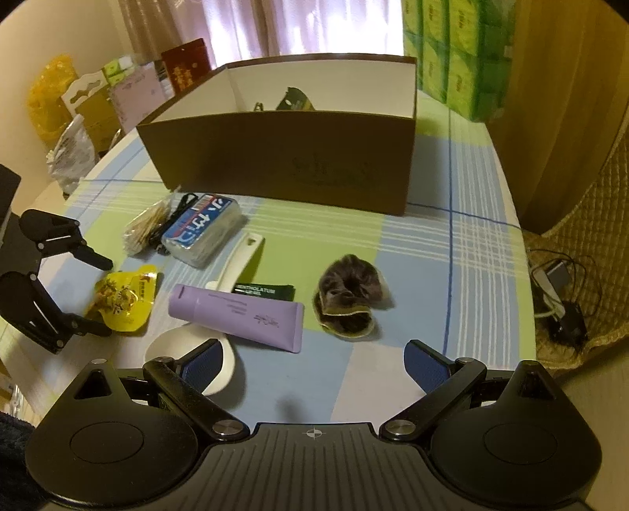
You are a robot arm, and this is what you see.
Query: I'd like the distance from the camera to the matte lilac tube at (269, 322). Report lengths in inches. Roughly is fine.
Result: About 9 in from the camera.
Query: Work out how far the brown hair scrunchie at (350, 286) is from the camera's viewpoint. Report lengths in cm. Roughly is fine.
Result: That's 23 cm.
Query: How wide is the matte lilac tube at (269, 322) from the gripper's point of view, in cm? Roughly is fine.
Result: 3 cm
